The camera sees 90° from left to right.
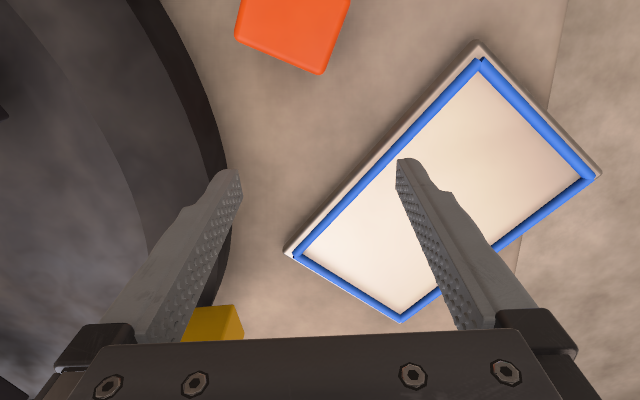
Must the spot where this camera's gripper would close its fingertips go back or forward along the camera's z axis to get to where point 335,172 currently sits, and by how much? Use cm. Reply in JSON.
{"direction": "forward", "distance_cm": 9.2}

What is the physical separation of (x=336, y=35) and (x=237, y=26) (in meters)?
0.049

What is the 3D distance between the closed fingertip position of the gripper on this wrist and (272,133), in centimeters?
9.4

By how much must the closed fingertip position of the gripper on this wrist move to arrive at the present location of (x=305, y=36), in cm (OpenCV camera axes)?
(-0.6, -7.0, -0.9)

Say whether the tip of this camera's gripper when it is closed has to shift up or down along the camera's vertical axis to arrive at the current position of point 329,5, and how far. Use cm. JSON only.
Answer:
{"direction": "up", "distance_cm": 8.1}

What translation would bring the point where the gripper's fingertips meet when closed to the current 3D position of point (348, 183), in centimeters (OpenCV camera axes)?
(2.4, -0.2, 8.4)

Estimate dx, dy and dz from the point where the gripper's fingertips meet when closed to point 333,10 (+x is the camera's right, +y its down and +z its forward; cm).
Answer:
(0.8, -7.9, -1.4)

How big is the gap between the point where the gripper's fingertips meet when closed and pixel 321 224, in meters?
0.102

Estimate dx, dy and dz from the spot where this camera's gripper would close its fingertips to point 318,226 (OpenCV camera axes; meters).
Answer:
(0.000, 0.033, 0.098)

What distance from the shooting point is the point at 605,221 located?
1.211 meters

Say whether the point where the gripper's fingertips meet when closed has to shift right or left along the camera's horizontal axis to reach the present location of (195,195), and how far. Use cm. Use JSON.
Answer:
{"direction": "left", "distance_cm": 8.1}

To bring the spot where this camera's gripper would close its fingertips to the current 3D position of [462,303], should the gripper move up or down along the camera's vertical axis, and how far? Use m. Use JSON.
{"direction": "down", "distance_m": 0.039}

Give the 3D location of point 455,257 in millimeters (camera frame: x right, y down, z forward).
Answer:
(40, 17, 94)

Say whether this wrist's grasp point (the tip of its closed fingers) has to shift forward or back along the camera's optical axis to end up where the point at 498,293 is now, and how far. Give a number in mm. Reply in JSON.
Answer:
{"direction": "back", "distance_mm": 88}

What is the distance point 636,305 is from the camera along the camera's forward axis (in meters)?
1.417

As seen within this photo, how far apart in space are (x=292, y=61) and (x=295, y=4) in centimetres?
2.5

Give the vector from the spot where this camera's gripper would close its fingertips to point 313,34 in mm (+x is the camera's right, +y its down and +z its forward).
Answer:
(-2, -71, -9)

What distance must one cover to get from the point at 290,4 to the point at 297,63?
0.086 feet

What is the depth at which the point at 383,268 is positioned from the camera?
11.51 inches

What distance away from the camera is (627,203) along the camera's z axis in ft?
3.845
